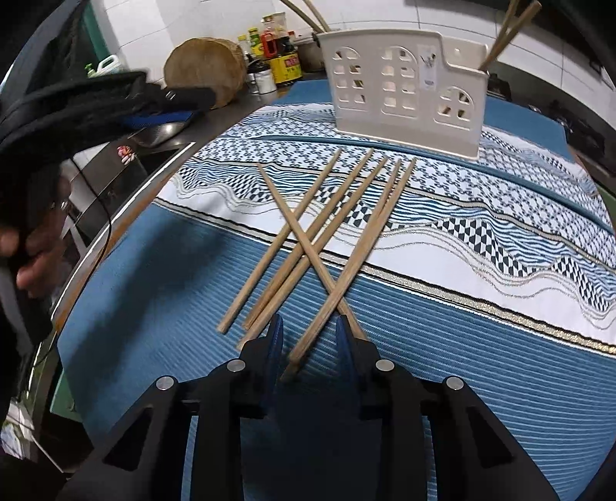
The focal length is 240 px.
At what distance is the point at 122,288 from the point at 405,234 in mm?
304

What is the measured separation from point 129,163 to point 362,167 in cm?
81.9

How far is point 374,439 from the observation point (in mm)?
102

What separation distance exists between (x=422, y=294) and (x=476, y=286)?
0.04 meters

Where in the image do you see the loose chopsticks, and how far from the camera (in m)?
(330, 229), 0.192 m

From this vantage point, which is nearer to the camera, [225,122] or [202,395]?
[202,395]

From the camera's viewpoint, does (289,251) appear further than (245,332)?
Yes

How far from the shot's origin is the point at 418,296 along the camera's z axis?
0.14 meters

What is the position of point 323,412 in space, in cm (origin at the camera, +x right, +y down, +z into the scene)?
(1.0, 8.7, 11.8)

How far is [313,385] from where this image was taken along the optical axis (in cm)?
12.9

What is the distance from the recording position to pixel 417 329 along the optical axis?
133mm

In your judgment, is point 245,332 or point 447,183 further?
point 447,183

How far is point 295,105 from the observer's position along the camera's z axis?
414 millimetres

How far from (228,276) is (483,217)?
0.23 meters

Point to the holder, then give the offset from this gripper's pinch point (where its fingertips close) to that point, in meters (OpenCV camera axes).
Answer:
[404, 90], offset (0.103, -0.220, 0.059)

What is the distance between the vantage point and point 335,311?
0.15 m

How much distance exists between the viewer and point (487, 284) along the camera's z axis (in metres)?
0.13

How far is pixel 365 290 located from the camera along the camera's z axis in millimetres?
157

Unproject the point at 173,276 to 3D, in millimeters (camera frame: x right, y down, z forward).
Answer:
(-131, 14, 206)
